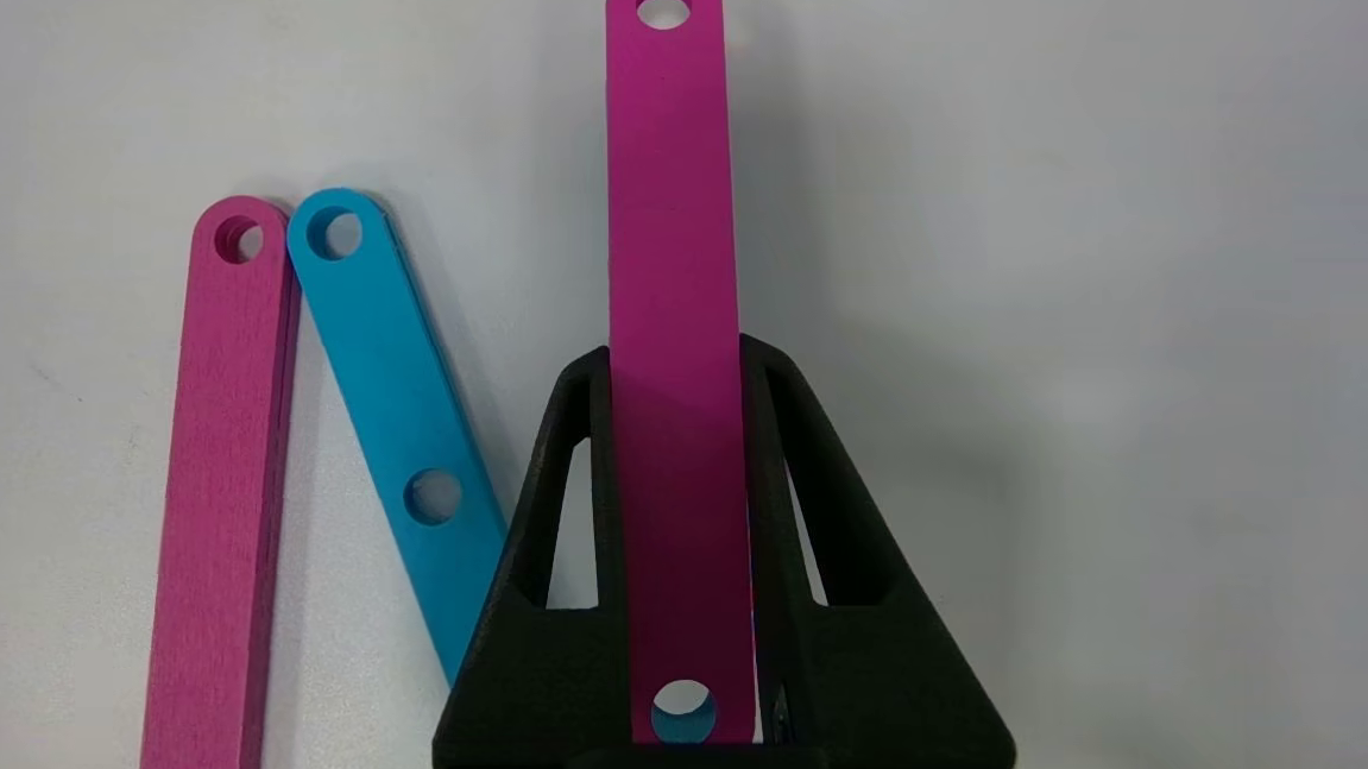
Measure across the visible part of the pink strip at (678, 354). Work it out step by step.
Physical size: about 2.0 cm
Opposite edges: (610, 358), (739, 351)
Apparent size = sqrt((739 - 610)^2 + (358 - 351)^2) = 129 px
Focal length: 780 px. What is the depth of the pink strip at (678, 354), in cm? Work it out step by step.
Depth = focal length * physical size / apparent size = 780 * 2.0 / 129 = 12.1 cm
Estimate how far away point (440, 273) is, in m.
0.145
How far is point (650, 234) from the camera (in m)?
0.123
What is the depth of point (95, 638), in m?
0.141
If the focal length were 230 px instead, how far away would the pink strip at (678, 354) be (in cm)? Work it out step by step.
Depth = focal length * physical size / apparent size = 230 * 2.0 / 129 = 3.6 cm
